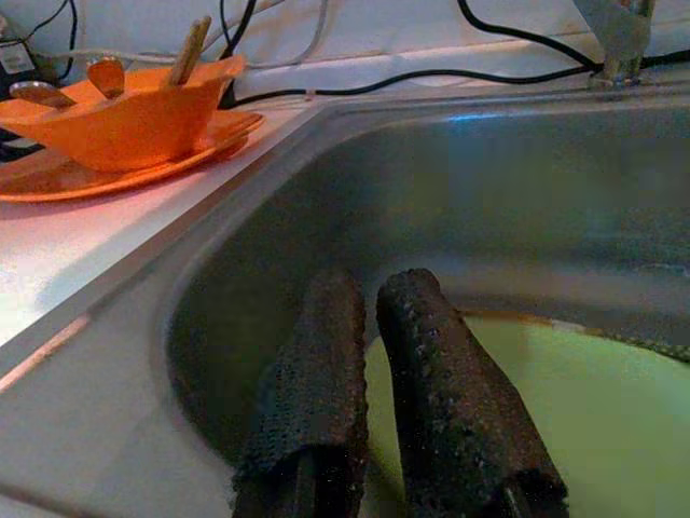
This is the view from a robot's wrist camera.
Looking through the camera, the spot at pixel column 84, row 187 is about 32 centimetres away.
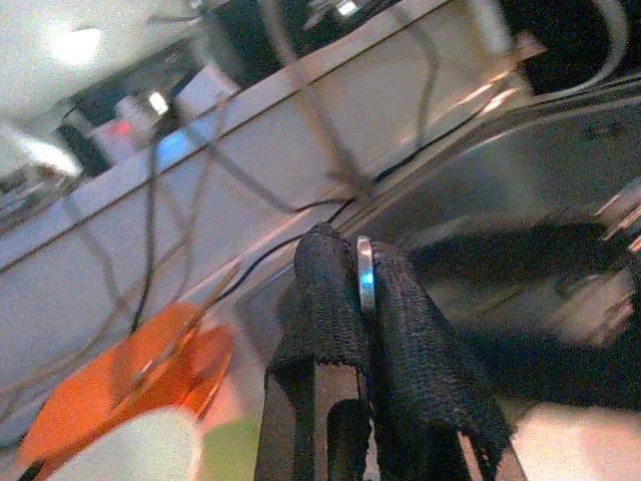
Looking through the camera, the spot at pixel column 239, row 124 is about 60 centimetres away.
